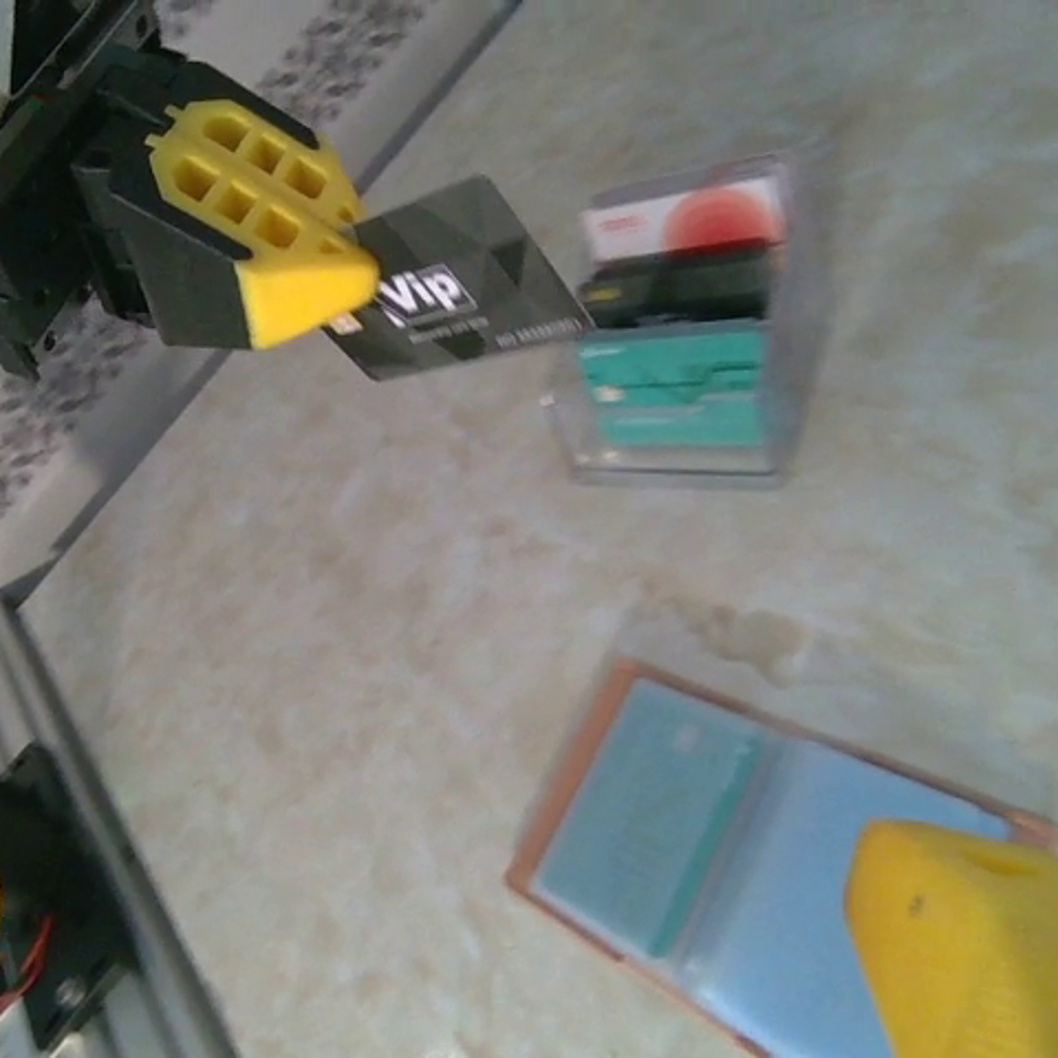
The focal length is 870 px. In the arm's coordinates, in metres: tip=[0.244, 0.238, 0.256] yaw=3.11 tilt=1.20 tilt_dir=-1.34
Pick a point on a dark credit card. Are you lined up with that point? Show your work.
Dark credit card: at (472, 287)
Going straight down, the gripper lands: below the image
Error right in the image ≈ -0.010 m
Error up in the image ≈ 0.162 m
Image right, in the arm's axes = (cos(yaw), sin(yaw)) = (cos(3.11), sin(3.11)) = (-1.000, 0.032)
Image up, in the arm's axes = (-sin(yaw), cos(yaw)) = (-0.032, -1.000)
Move = error right × image right + error up × image up = -0.010 × (-1.000, 0.032) + 0.162 × (-0.032, -1.000) = (0.005, -0.162) m
New position = tip + move = (0.244, 0.238) + (0.005, -0.162) = (0.249, 0.076) m
Length of the move = √(0.005² + (-0.162)²) = 0.162 m
Lined up (within 0.02 m)? 0.162 ≥ 0.02, so no
